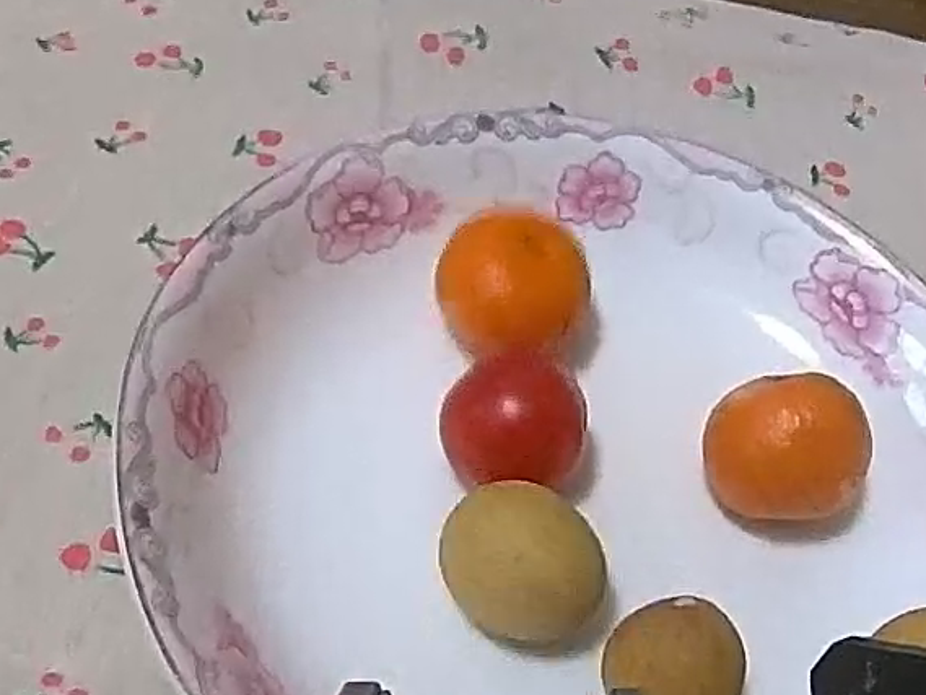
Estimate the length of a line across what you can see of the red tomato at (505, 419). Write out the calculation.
Physical size ≈ 2.9 cm
Edges: (440, 417), (588, 423)
Size in pixels = √((588 − 440)² + (423 − 417)²) = 148 px
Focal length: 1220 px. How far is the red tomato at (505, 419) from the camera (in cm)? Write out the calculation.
Distance = focal length × physical size / size in pixels = 1220 × 2.9 / 148 = 23.9 cm
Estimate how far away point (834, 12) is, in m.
0.903
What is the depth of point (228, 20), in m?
0.329
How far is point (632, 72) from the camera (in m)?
0.343
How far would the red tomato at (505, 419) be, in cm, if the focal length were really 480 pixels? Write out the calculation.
Distance = focal length × physical size / size in pixels = 480 × 2.9 / 148 = 9.4 cm
